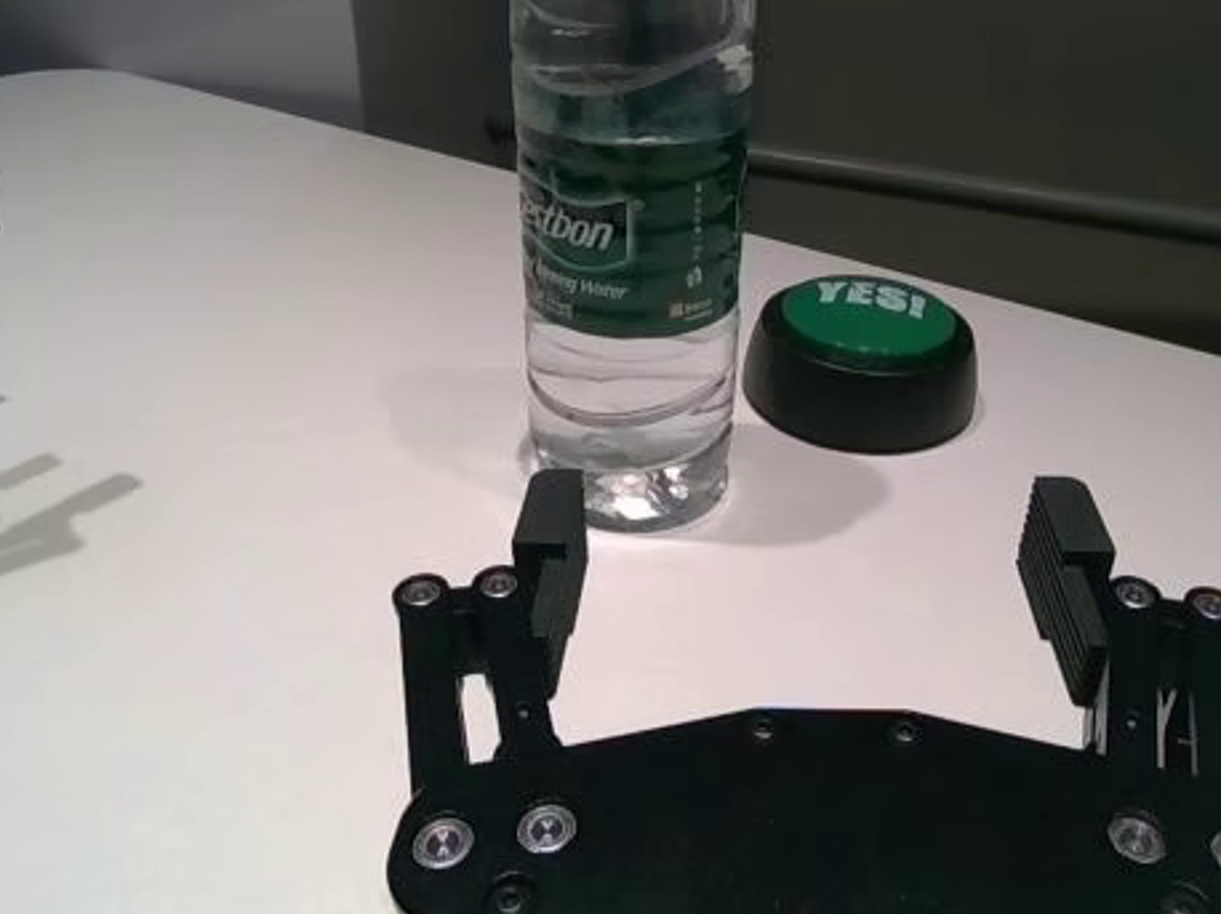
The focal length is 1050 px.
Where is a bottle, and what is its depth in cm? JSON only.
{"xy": [638, 134], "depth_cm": 24.1}
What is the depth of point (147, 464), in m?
0.314
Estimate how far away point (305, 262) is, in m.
0.448
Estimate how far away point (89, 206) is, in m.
0.491
